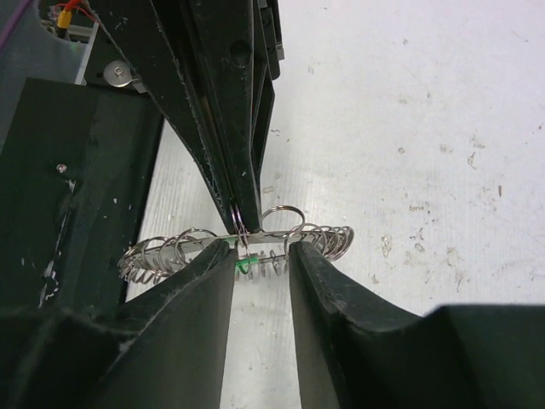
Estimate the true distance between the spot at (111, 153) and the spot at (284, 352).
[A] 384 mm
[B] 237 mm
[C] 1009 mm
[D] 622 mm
[B] 237 mm
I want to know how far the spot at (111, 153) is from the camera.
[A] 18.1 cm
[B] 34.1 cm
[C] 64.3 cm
[B] 34.1 cm
